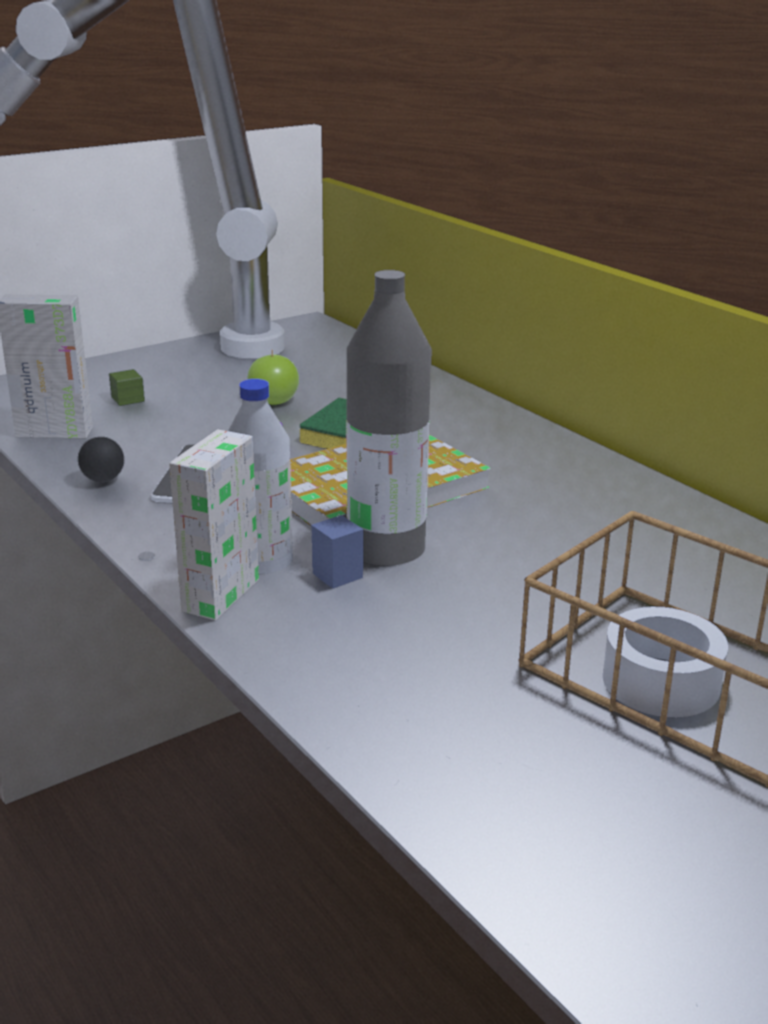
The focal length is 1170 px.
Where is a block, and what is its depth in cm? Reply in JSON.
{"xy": [126, 387], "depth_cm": 166.4}
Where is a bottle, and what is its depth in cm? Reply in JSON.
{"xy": [388, 426], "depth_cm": 120.0}
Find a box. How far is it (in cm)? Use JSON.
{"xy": [215, 522], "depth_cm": 113.3}
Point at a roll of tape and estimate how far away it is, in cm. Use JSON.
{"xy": [651, 674], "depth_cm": 102.6}
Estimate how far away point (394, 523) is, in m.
1.252
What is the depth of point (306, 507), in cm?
135.5
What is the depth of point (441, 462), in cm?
144.9
